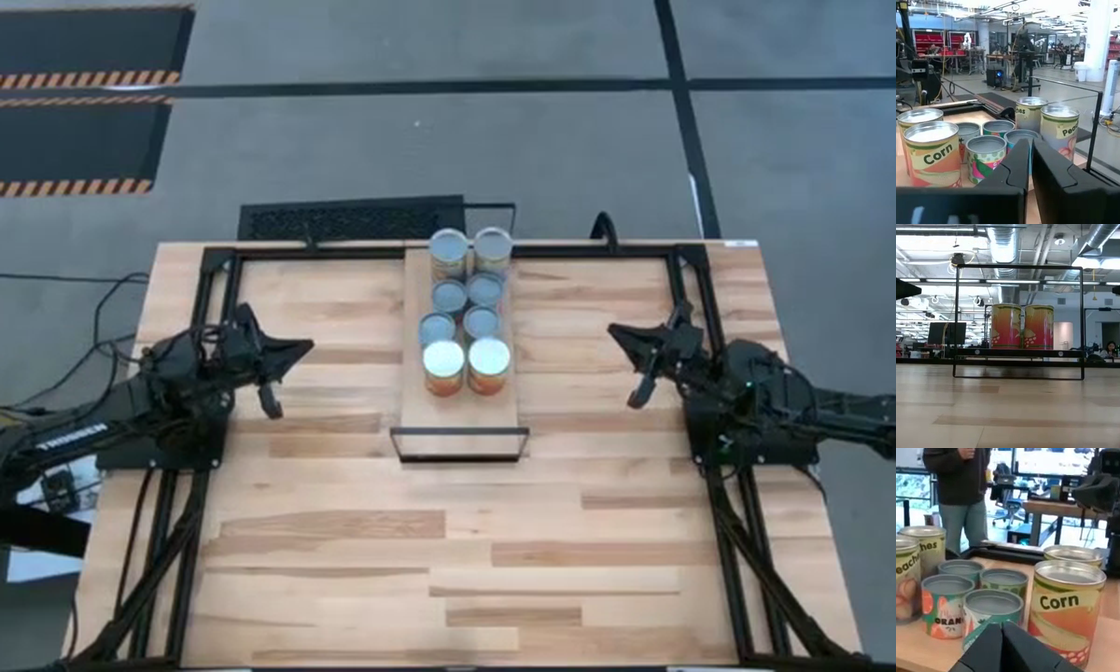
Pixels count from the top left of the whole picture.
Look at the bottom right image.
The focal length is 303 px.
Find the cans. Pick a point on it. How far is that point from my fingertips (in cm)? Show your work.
Where the fingertips would meet: at (999, 636), depth ≈ 11.0 cm
Cans: at (1067, 613), depth ≈ 27.5 cm
Ahead = object depth - fingertip depth = 27.5 - 11.0 = 16.5 cm
Right of the fingertips ≈ 7.7 cm
Down from the fingertips ≈ 0.9 cm
Distance = √(ahead² + right² + down²) = √(16.5² + 7.7² + 0.9²) = 18.2 cm
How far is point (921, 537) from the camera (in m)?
0.41
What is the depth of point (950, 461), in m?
1.70
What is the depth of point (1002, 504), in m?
3.86
